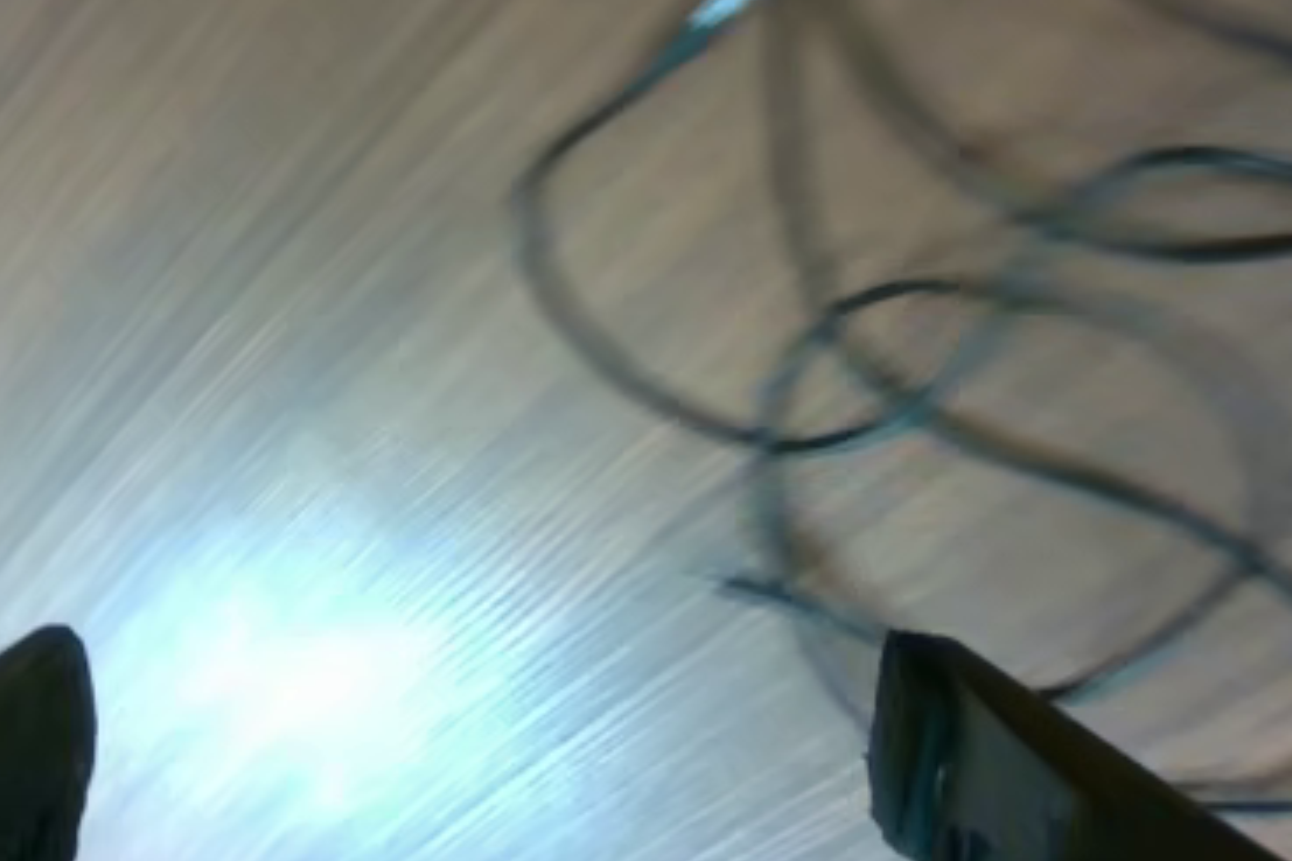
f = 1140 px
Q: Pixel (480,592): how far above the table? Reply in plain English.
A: Its height is 0 millimetres.
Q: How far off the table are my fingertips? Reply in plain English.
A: I'd estimate 210 millimetres.
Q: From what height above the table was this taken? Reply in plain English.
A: It's 293 millimetres up.
